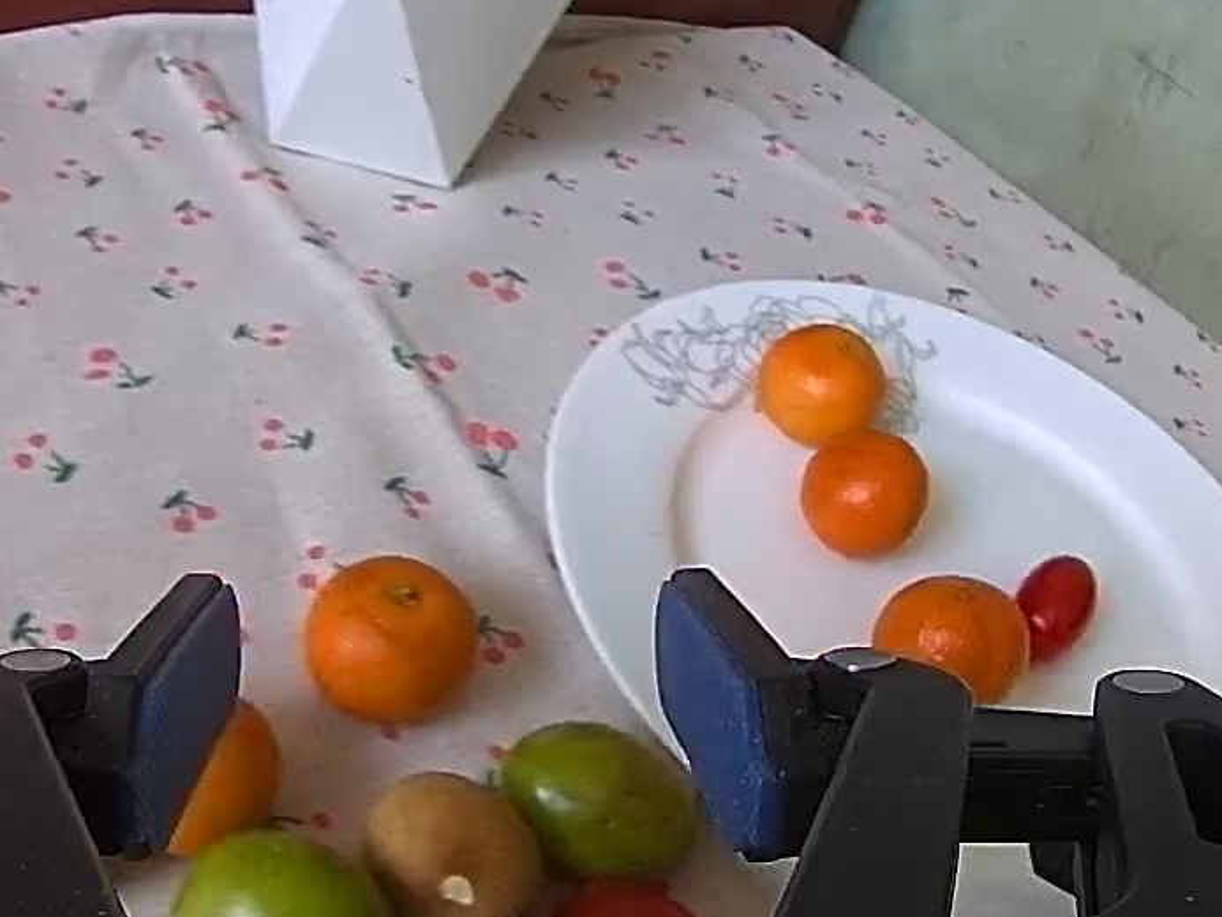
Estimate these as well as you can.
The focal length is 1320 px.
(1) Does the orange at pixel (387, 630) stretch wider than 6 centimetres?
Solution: No.
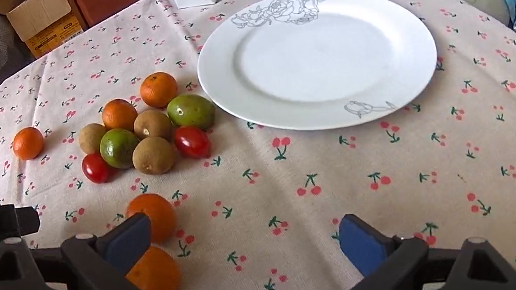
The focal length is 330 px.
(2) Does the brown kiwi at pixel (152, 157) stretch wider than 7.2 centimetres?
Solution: No.
